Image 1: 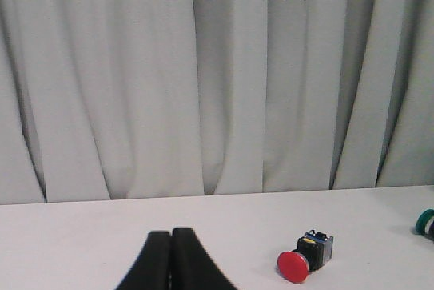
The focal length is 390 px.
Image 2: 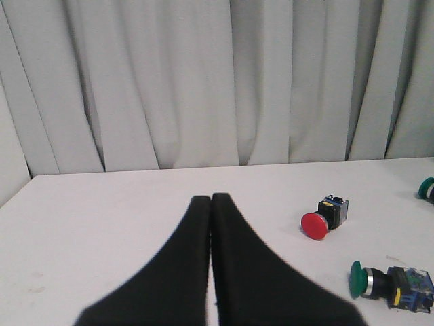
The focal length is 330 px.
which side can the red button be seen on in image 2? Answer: right
